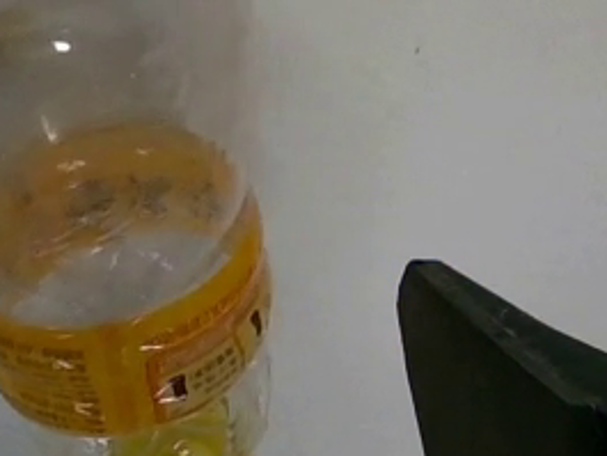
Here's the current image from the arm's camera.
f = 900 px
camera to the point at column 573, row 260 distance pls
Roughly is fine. About 29 centimeters.
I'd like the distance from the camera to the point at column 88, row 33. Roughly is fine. About 17 centimeters.
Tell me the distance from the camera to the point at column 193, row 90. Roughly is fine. About 19 centimeters.
